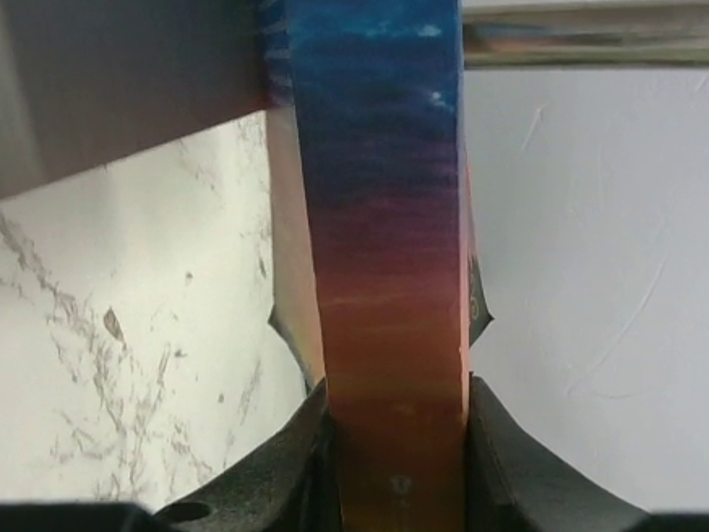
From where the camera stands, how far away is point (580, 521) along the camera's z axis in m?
0.064

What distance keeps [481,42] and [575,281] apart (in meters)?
0.480

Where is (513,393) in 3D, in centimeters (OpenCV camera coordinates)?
(19.5, 15.6, 75.9)

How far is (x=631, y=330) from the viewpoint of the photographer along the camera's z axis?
0.681 meters

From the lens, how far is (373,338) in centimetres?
10.1

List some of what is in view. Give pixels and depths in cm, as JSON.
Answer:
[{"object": "silver shelf leg", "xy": [698, 33], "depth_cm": 23.1}]

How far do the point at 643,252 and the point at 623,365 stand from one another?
13.8 cm

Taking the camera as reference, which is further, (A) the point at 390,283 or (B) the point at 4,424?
(B) the point at 4,424

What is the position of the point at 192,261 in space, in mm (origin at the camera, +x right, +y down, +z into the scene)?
(-76, -1, 311)

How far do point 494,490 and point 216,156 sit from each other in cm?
27.7

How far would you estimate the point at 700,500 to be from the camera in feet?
2.375

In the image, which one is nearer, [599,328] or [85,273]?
[85,273]

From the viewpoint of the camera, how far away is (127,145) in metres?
0.166

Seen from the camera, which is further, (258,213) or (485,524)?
(258,213)

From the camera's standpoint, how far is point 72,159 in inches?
5.85

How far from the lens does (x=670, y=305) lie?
656mm

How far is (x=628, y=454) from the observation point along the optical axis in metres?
0.734

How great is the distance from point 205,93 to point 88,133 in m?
0.053
